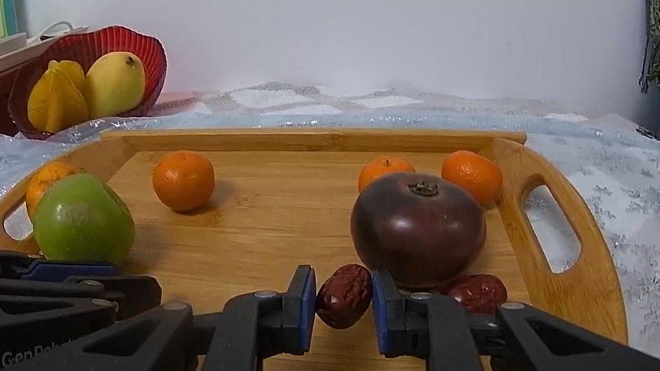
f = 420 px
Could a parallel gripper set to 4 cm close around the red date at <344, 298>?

yes

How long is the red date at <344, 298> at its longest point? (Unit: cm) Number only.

2

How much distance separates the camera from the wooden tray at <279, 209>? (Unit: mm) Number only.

266

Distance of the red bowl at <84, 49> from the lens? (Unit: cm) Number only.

51

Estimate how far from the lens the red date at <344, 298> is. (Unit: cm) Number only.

13

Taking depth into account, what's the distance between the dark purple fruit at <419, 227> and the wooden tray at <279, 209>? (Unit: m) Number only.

0.11

